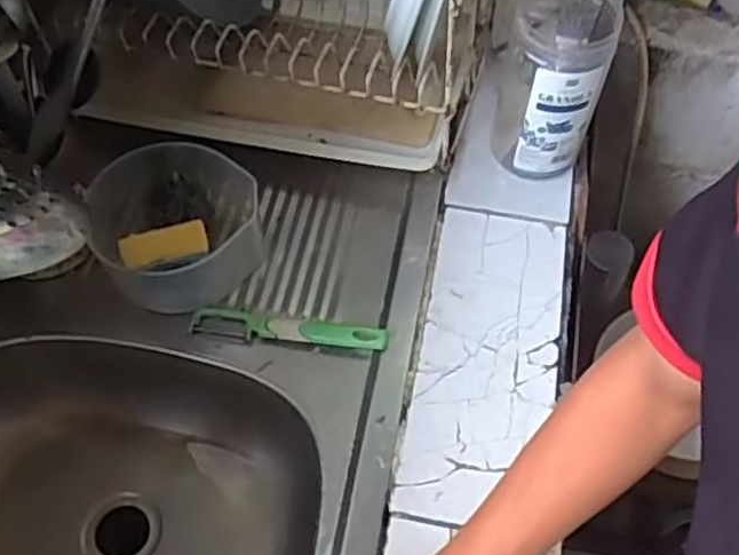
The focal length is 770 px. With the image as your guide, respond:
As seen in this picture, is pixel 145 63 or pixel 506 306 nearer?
pixel 506 306

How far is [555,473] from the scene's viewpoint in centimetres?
46.7

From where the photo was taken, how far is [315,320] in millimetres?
680

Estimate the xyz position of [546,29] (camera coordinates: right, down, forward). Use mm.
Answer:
(181, -254, 793)

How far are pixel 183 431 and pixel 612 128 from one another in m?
0.659

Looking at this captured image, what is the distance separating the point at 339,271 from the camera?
716 mm

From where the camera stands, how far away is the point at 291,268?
2.346ft

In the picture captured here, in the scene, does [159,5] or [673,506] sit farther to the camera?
[159,5]

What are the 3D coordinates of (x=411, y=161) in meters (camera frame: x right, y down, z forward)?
(0.040, -0.110, 0.739)

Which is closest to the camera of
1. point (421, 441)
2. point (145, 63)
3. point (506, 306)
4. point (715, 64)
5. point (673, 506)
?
point (673, 506)

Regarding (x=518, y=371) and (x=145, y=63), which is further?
(x=145, y=63)

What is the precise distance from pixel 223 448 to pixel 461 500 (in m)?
0.238

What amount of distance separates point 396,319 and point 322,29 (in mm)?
355

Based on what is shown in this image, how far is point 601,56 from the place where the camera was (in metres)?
0.642

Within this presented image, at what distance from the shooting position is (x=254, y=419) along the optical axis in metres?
0.690

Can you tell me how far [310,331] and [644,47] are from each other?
0.552 m

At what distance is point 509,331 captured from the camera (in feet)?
2.207

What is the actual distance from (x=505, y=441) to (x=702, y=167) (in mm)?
621

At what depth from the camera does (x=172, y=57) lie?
756 mm

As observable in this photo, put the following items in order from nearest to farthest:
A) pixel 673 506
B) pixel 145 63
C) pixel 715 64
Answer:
1. pixel 673 506
2. pixel 145 63
3. pixel 715 64

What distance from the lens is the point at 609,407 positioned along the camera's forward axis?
1.502ft

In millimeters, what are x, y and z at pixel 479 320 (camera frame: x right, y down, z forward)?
(97, 38, 678)

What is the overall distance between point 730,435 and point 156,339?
1.698 ft
